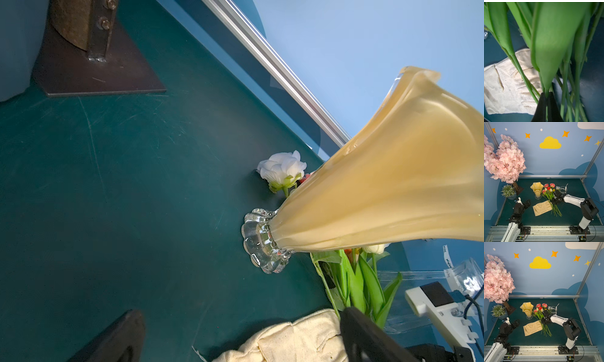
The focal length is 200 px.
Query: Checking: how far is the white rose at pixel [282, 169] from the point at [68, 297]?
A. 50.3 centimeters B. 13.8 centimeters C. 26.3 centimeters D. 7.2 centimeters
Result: C.
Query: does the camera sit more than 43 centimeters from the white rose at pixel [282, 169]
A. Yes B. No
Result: B.
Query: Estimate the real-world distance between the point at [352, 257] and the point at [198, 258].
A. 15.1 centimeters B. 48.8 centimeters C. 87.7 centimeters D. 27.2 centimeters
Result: D.
